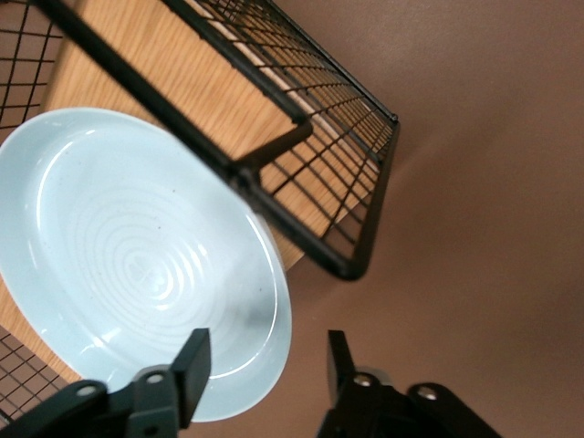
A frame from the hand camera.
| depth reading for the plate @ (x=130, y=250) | 19.3 centimeters |
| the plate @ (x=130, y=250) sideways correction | Left by 7.8 centimeters |
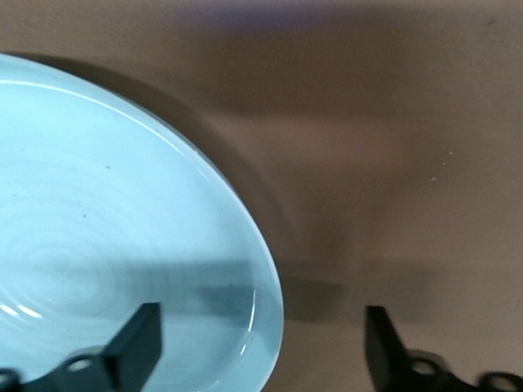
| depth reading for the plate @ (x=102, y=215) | 14.9 centimeters |
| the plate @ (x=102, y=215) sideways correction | Left by 6.3 centimeters |
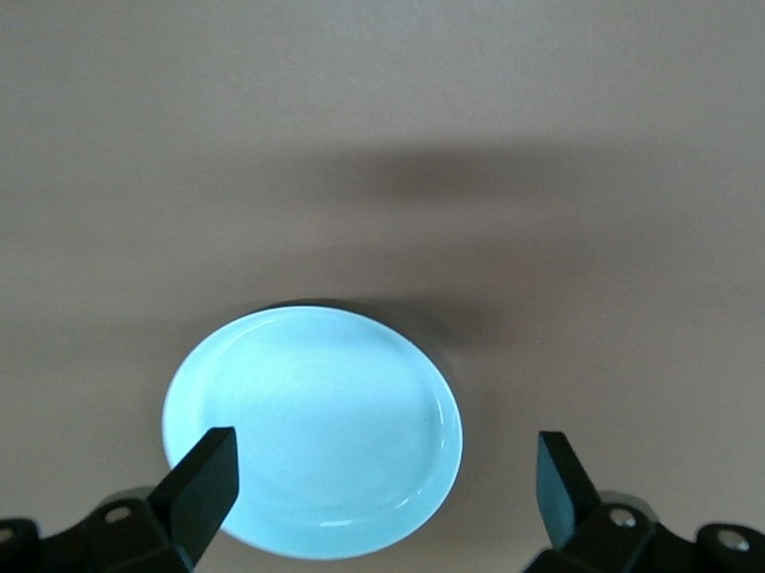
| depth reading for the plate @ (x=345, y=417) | 33.2 centimeters |
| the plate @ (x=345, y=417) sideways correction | Left by 4.0 centimeters |
